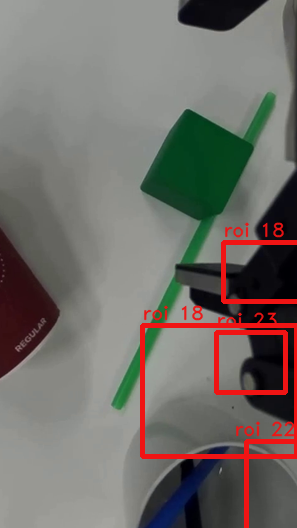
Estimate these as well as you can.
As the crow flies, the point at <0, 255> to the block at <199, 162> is 12.8 cm.
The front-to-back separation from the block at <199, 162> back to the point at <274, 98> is 5.7 cm.
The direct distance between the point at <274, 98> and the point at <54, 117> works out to 16.3 cm.
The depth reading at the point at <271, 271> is 10.2 cm.
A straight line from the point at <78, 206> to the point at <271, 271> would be 21.4 cm long.
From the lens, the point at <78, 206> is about 29.7 cm away.
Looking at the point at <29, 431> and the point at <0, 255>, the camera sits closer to the point at <0, 255>.
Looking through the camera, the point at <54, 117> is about 29.3 cm away.
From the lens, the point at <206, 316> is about 31.3 cm away.
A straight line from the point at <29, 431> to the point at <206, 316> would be 14.2 cm long.
